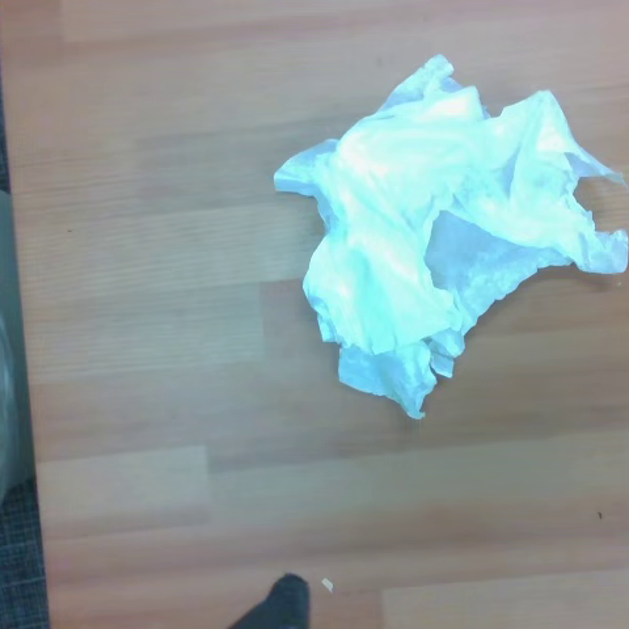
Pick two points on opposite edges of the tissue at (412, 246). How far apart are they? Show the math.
Physical size: about 15.4 cm
Edges: (317, 315), (570, 132)
Size in pixels = sqrt((570 - 317)^2 + (315 - 132)^2) = 312 px
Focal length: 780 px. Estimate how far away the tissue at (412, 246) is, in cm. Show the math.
Distance from the camera = focal length * physical size / size in pixels = 780 * 15.4 / 312 = 38.5 cm
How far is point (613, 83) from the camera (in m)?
0.41
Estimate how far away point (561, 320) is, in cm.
41.1
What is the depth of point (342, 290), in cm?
37.9
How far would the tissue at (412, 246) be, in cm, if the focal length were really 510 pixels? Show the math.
Distance from the camera = focal length * physical size / size in pixels = 510 * 15.4 / 312 = 25.2 cm
